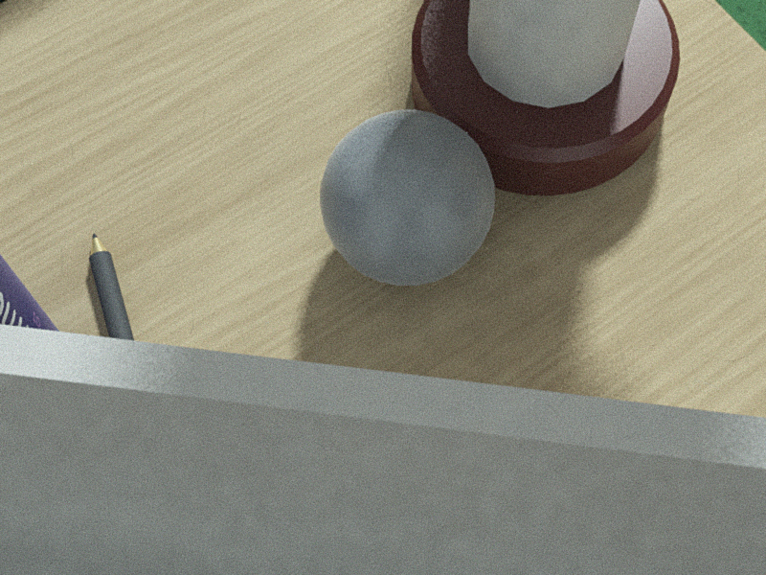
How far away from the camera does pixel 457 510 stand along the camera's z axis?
261 millimetres

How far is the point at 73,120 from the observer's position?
493 millimetres

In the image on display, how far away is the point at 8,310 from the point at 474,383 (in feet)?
0.71

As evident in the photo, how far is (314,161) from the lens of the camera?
482 millimetres

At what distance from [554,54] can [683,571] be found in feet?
0.67

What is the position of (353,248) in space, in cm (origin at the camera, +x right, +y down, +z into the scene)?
(-1.1, -1.4, 41.8)

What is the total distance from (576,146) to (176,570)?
21.7 centimetres

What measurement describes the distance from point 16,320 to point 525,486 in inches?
8.43

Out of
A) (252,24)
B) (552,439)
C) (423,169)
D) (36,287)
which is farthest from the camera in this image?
(252,24)

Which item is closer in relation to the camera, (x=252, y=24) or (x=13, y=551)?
(x=13, y=551)

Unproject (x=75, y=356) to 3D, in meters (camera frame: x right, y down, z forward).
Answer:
(-0.057, 0.013, 0.212)

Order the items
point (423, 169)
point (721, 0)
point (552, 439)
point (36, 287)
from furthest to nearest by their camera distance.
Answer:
point (721, 0)
point (36, 287)
point (423, 169)
point (552, 439)

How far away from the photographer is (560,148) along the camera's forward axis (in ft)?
1.45

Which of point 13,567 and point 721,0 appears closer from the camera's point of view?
point 13,567

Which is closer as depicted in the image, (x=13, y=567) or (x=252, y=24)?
(x=13, y=567)

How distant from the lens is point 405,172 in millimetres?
403

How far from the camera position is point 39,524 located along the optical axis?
1.166 ft

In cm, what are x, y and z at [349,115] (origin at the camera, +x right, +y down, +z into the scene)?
(-1.4, -7.4, 49.1)

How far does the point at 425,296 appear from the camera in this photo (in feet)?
1.49

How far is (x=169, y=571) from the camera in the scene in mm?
407

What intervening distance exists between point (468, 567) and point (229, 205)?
209mm

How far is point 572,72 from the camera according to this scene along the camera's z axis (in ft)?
1.41

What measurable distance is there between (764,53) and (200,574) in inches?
12.67
